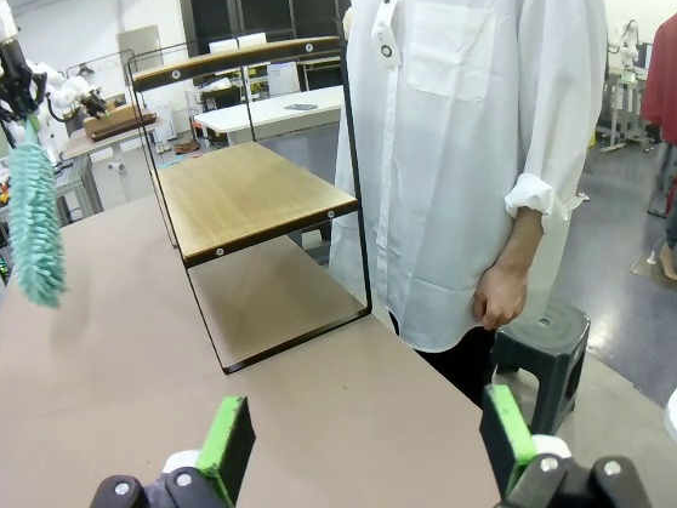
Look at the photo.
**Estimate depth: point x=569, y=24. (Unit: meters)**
0.440 meters

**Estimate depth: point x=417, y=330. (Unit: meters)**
0.756 meters

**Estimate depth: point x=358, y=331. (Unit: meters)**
0.544 meters

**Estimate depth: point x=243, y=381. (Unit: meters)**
0.486 meters

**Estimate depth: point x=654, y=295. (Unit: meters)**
1.682 meters

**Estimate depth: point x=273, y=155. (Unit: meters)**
0.692 meters

